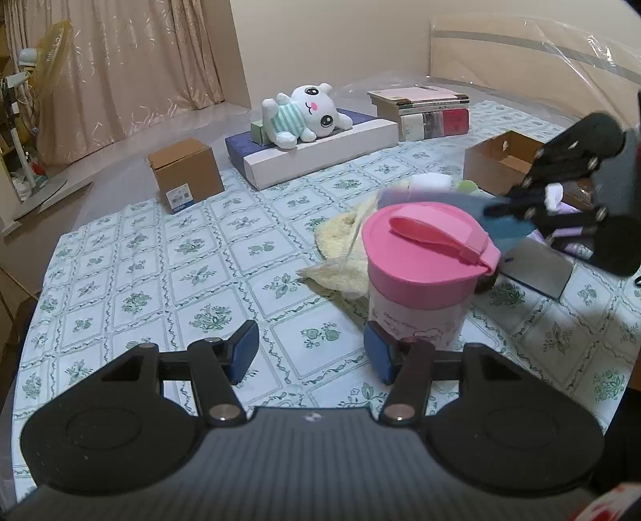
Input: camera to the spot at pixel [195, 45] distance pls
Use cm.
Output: Roughly 145 cm.
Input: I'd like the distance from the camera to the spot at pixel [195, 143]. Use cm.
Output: It's roughly 58 cm from the lens.
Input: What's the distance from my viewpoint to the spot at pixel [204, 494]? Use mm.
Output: Depth: 36 mm.
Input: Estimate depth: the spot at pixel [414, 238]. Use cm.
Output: Close to 19 cm.
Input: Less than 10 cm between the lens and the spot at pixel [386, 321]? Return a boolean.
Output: False
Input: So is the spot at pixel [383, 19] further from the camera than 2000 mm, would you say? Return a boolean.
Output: False
